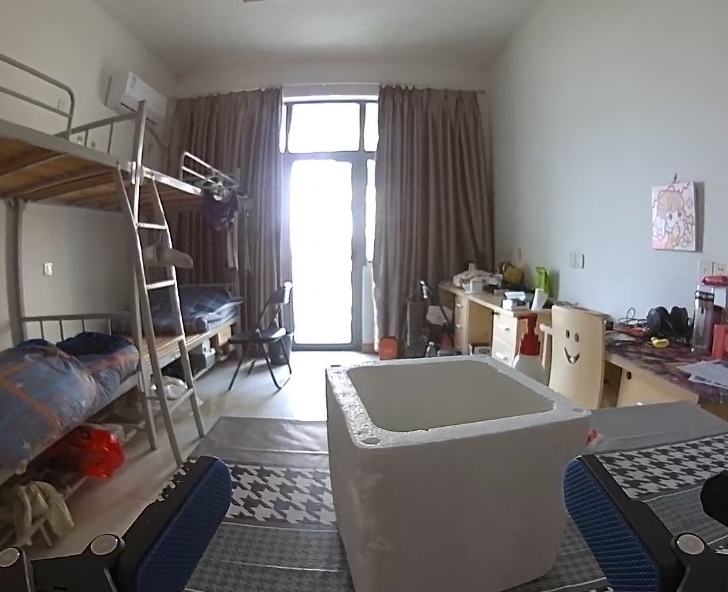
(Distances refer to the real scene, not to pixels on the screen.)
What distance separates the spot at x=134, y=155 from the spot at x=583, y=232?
Looks like 2.56 m.
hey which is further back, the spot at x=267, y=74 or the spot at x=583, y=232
The farther one is the spot at x=267, y=74.
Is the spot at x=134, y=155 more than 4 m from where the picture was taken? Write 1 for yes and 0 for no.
0
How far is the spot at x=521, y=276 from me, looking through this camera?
Approximately 3.08 m.
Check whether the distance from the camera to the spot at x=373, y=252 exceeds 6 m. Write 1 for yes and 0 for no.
0
